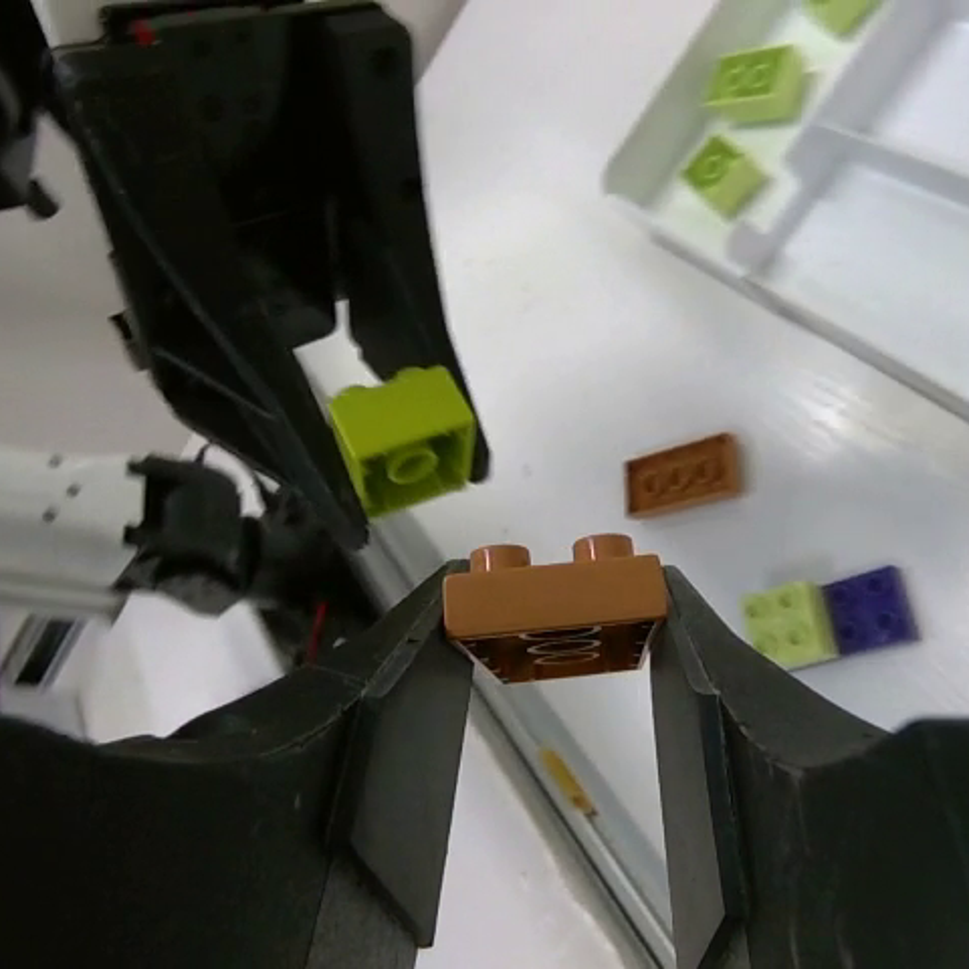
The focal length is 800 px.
Question: To centre the purple lego near (869,610) by trimming the frame, which side should I trim, right or left? Return JSON.
Answer: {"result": "left"}

Question: Which way, right or left, would the lime green lego near (406,433) travel in the picture if someone kicked it straight away from the purple lego near (869,610)? Return JSON.
Answer: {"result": "left"}

Question: If the two were slid sideways, each keeping its distance from the camera, until they overlapped in the picture, which of the purple lego near (869,610) or the brown-orange lego near (582,616) would be on top? Return JSON.
Answer: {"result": "the brown-orange lego"}

Question: Which direction, right or left as seen by the camera, moves the brown-orange lego near (582,616) horizontally farther from the lime green lego near (406,433)? Return JSON.
Answer: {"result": "right"}

Question: If a gradient fades the image to black at its top edge, which of the purple lego near (869,610) or the lime green lego near (406,433) would be dimmed more? Return JSON.
Answer: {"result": "the lime green lego"}

